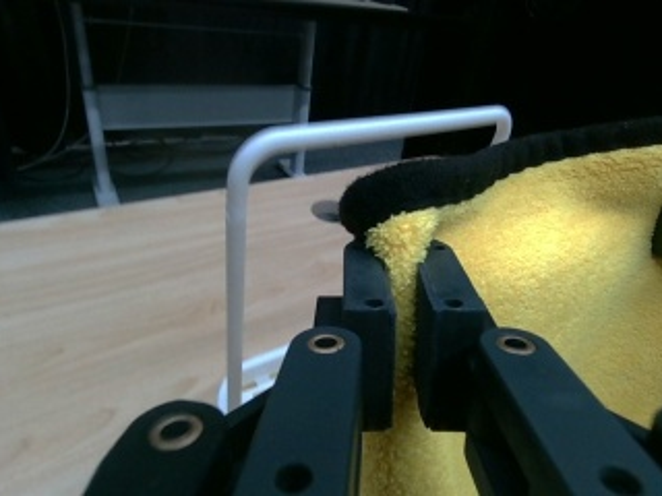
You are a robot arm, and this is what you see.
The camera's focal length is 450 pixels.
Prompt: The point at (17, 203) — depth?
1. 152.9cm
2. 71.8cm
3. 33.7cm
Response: 1.

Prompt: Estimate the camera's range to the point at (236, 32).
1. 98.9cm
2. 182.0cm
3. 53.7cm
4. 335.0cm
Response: 2.

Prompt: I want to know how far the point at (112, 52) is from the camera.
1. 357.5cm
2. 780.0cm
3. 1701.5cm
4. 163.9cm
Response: 4.

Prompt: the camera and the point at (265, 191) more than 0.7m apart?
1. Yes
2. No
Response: 2.

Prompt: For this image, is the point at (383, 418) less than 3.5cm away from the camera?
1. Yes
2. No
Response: 2.

